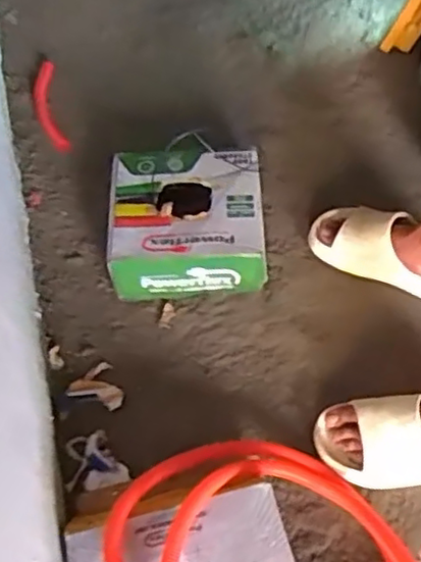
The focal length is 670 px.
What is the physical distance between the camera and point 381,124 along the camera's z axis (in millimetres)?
1231

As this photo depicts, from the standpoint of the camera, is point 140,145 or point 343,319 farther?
point 140,145

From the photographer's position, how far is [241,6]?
1.433 metres

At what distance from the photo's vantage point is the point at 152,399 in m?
0.957

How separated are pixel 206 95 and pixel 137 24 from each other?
242mm

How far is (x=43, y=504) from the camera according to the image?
76.0cm

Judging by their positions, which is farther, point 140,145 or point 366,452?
point 140,145

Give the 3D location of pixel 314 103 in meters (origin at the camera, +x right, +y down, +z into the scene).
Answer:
(0.195, -0.327, 1.276)

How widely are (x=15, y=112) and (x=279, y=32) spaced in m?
0.533

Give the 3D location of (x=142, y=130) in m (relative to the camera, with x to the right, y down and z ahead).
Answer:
(-0.120, -0.266, 1.249)

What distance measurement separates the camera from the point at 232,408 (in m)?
0.942

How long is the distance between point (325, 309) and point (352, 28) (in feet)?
2.151

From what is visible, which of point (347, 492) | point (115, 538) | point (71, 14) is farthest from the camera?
point (71, 14)

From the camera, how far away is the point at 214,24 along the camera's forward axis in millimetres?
1418

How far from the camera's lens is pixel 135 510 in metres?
0.790

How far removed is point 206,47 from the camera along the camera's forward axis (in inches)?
54.47

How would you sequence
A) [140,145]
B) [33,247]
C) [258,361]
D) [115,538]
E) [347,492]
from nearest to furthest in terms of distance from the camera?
[115,538]
[347,492]
[258,361]
[33,247]
[140,145]

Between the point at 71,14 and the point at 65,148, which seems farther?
the point at 71,14

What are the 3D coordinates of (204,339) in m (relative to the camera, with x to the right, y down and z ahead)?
(-0.009, 0.087, 0.996)

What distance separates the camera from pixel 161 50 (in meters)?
1.382

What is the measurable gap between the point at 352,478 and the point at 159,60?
2.965ft

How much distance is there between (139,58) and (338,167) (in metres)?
0.462

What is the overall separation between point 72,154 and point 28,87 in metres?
0.195
